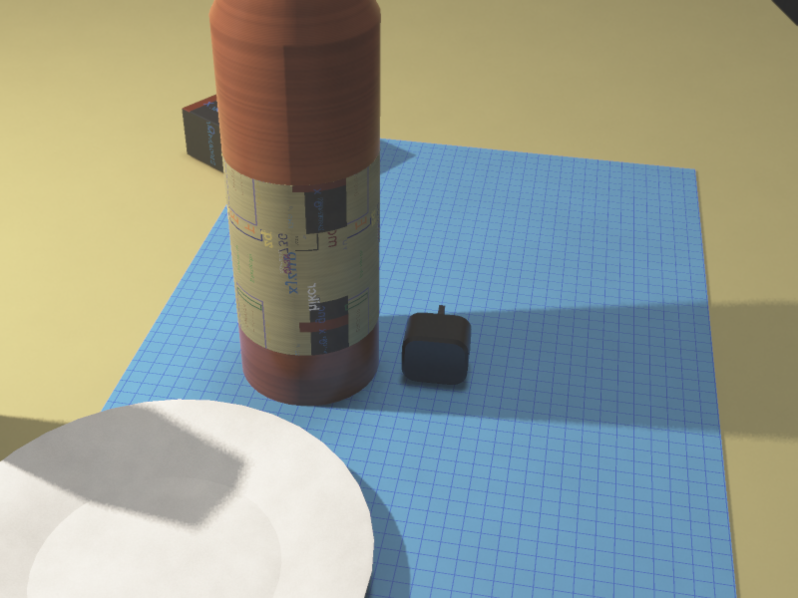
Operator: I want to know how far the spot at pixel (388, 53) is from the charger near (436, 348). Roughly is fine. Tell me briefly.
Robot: Around 52 cm, point to point.
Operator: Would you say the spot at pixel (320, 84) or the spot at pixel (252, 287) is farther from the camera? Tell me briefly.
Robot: I think the spot at pixel (252, 287).
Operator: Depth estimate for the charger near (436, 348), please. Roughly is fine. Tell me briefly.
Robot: The depth is 64 cm.
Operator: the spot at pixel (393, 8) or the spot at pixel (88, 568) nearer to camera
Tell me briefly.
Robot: That's the spot at pixel (88, 568).
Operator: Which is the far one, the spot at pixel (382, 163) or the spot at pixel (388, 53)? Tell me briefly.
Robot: The spot at pixel (388, 53) sits farther back.
